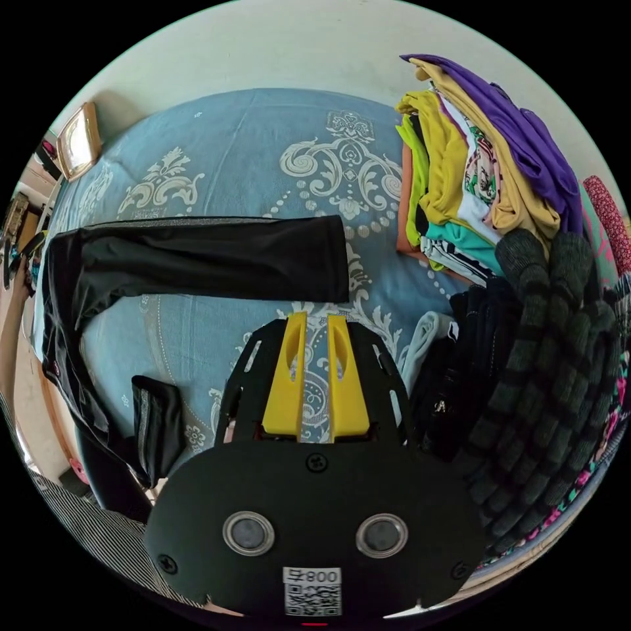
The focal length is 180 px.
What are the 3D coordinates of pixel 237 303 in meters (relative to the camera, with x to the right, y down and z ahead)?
(-0.102, -0.023, 0.219)

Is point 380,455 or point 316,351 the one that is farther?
point 316,351

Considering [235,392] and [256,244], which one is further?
[256,244]

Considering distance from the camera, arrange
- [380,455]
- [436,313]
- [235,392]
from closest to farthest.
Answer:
[380,455] → [235,392] → [436,313]

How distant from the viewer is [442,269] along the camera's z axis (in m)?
0.208

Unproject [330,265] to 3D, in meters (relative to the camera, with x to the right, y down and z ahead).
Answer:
(0.015, -0.070, 0.219)

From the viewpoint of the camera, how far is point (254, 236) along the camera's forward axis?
216mm

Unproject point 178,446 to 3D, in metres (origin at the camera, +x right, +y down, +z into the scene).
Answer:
(-0.215, 0.190, 0.196)

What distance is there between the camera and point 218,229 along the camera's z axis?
211mm

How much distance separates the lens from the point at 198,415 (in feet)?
0.701

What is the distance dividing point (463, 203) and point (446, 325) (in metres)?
0.135

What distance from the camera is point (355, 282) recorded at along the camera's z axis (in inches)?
9.15

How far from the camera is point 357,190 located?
232mm

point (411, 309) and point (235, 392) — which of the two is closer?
point (235, 392)

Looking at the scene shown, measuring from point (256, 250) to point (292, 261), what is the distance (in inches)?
1.96

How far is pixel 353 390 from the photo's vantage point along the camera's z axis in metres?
0.073

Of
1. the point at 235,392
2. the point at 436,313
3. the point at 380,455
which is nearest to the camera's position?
the point at 380,455

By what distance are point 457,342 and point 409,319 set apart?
8.7 centimetres

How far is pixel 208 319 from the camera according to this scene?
0.216m

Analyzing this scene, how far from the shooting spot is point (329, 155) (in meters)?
0.227

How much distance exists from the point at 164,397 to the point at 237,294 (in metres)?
0.191

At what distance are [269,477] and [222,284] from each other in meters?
0.224

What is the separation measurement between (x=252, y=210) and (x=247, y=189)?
41 mm
